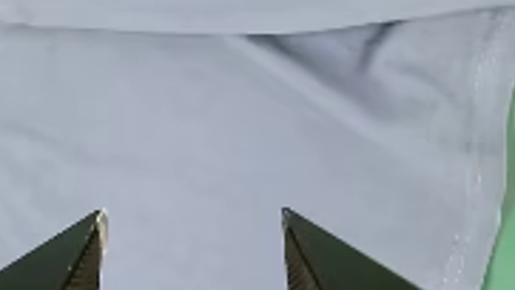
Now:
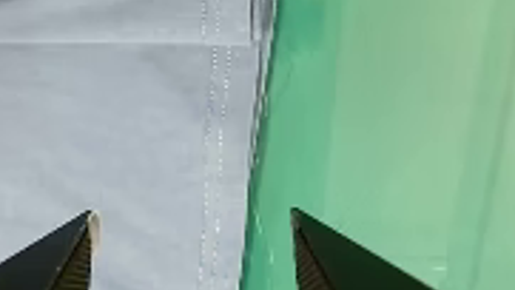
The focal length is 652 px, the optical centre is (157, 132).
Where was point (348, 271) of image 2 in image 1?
on the gripper
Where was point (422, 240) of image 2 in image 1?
out of view
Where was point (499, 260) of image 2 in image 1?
out of view
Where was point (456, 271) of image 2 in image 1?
out of view
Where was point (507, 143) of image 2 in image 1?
out of view
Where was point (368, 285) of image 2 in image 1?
on the gripper
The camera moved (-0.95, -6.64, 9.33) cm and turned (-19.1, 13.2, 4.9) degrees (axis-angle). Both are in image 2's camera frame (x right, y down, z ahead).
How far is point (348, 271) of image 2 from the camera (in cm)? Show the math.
In image 1: it moves with the camera, so can't triangulate
Depth by eye ≈ 13.1 cm
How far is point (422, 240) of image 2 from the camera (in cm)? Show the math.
In image 1: out of view, so can't triangulate
Depth by eye ≈ 31.5 cm
